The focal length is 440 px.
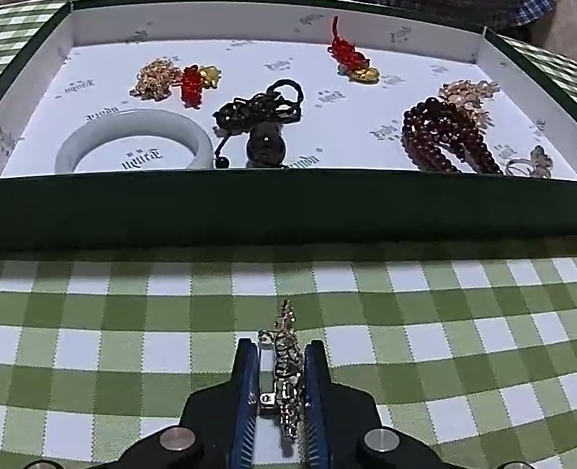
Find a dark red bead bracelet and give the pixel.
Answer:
[447, 136]

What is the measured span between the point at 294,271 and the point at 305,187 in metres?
0.032

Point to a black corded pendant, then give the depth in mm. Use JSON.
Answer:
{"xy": [260, 118], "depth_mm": 213}

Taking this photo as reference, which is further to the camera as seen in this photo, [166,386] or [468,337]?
[468,337]

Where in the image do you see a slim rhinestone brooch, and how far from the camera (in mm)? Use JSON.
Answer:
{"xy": [283, 329], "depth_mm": 137}

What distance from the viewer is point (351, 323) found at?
5.71 inches

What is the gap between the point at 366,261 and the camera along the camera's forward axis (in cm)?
16.5

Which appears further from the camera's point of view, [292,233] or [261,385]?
[292,233]

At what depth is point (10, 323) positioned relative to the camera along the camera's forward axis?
125 mm

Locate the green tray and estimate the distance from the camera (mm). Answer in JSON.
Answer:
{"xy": [282, 216], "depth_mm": 152}

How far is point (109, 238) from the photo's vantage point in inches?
5.84

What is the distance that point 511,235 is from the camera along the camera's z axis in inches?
7.28

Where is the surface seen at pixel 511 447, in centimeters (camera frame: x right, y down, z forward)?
(7.1, 6.7, 11.7)

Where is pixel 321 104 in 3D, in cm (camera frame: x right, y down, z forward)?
(1.9, -7.4, 24.4)

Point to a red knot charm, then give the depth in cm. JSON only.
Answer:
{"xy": [349, 54], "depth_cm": 28.2}

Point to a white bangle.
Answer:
(133, 140)

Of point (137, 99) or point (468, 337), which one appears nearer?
point (468, 337)

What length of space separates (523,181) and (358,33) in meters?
0.209

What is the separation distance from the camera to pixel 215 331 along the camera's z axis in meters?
0.136

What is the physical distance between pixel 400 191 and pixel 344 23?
212mm

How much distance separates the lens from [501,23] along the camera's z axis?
1.131 meters

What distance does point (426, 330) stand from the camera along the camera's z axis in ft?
0.481

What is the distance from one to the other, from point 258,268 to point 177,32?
0.218 m
